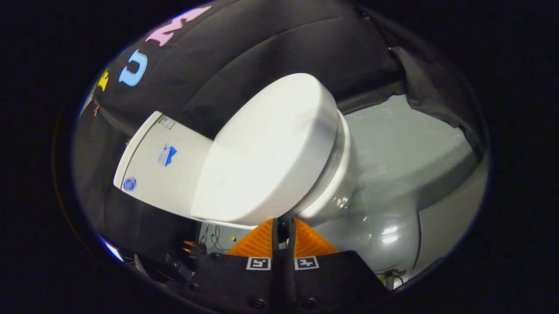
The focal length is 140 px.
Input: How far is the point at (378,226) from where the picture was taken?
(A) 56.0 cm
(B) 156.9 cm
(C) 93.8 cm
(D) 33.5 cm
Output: D
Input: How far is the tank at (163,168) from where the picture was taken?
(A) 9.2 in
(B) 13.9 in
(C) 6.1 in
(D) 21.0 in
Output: B
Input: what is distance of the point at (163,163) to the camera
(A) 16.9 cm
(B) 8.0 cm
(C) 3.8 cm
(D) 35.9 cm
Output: D
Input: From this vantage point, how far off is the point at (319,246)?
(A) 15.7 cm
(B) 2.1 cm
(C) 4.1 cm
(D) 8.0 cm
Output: D
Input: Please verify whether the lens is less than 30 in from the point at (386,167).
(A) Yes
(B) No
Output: A
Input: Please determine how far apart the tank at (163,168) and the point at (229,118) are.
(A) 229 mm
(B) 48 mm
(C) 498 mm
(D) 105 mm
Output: C
